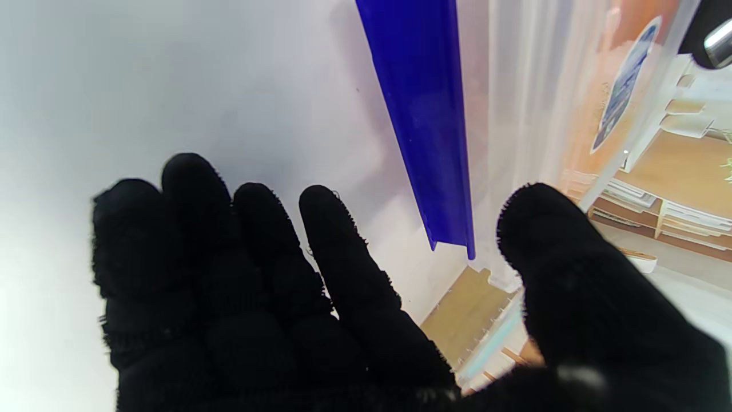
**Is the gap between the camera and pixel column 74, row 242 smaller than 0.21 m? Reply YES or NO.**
YES

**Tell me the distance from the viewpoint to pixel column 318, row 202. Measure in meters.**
0.108 m

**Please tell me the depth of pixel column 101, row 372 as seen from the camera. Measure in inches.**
4.6 in

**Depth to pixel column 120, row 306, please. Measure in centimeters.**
6.5 cm

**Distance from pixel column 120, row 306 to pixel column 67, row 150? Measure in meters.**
0.050 m

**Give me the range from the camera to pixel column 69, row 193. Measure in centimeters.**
8.8 cm

